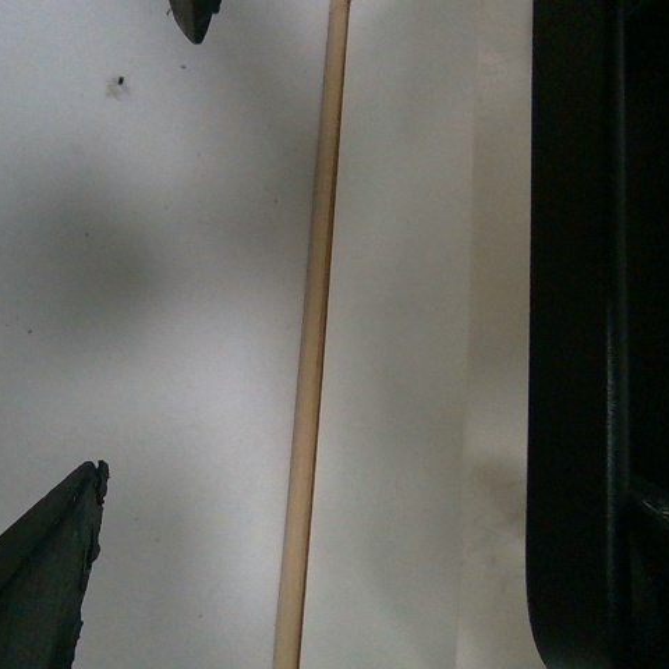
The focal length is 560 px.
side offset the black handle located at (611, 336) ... 0.04 m right.
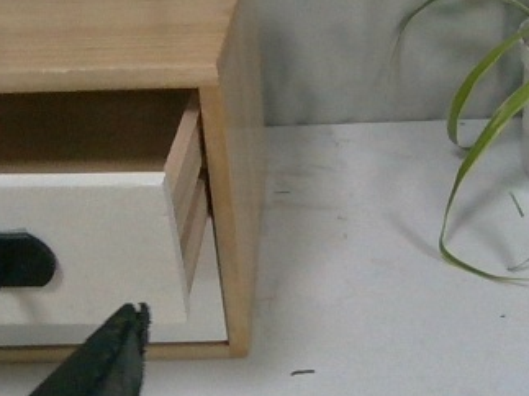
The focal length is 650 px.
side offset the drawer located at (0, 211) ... 0.13 m left.
